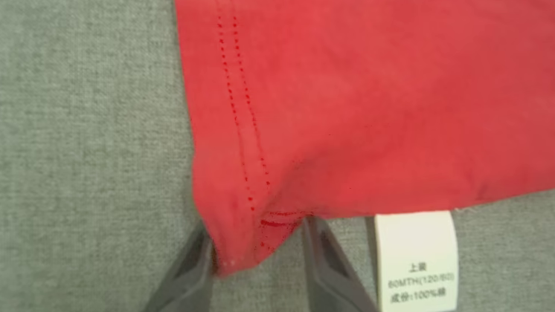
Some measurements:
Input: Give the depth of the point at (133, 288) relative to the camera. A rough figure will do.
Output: Its depth is about 8 centimetres.
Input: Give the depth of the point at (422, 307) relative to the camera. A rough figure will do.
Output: Its depth is about 11 centimetres.
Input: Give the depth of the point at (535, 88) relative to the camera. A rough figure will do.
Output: Its depth is about 14 centimetres.
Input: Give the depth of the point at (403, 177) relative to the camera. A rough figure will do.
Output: Its depth is about 12 centimetres.
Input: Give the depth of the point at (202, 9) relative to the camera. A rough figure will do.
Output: Its depth is about 11 centimetres.
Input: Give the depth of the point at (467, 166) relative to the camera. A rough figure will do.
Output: Its depth is about 12 centimetres.
